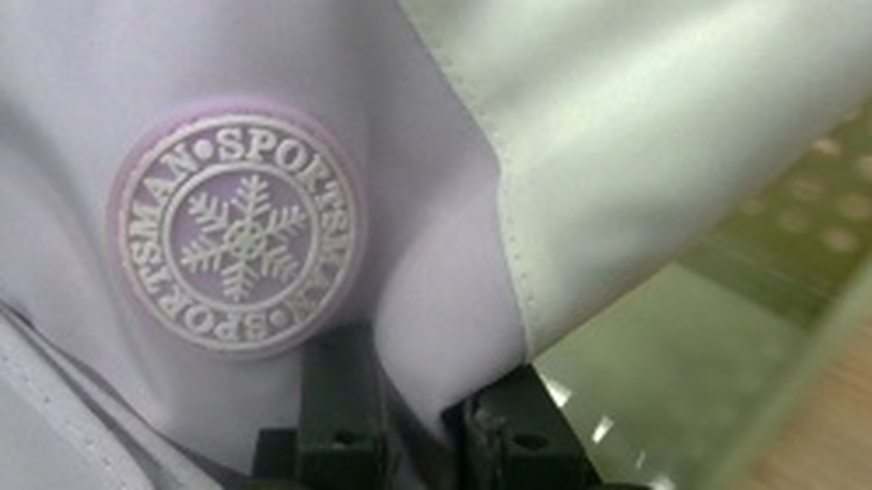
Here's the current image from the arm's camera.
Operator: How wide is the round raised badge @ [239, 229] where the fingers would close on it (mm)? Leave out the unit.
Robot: 27
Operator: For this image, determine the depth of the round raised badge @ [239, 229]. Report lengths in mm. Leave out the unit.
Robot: 83
